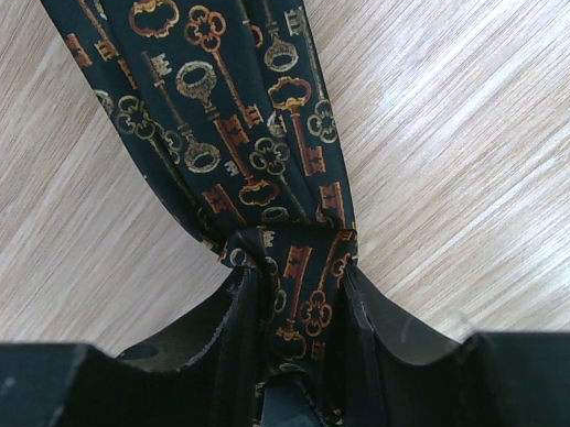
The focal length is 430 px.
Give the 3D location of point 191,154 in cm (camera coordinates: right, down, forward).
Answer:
(-2.7, -1.7, 12.8)

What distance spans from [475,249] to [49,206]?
0.480 feet

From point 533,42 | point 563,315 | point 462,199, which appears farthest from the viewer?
point 563,315

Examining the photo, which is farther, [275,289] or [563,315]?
[563,315]

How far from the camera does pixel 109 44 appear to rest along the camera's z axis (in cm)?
11.5

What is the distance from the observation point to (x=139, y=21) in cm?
11.2

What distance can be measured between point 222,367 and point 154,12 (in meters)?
0.091

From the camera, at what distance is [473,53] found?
0.388ft

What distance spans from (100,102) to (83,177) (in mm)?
30

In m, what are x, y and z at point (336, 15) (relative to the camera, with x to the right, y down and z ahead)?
(0.014, -0.053, 0.115)

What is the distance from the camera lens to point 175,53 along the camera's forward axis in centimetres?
11.6

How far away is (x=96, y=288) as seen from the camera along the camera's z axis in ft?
0.535

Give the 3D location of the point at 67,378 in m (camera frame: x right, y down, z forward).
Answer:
(-0.016, 0.012, 0.033)

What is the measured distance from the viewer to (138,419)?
0.043m

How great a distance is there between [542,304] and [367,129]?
0.101 m

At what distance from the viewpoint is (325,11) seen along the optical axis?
115 millimetres

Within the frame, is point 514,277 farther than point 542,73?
Yes

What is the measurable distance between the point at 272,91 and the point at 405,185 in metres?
0.052

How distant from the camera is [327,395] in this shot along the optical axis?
127 millimetres

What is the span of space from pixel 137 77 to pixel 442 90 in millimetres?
86

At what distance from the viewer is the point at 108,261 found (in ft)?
0.515

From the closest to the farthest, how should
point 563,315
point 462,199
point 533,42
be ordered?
1. point 533,42
2. point 462,199
3. point 563,315

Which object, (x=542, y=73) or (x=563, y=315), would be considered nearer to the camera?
(x=542, y=73)
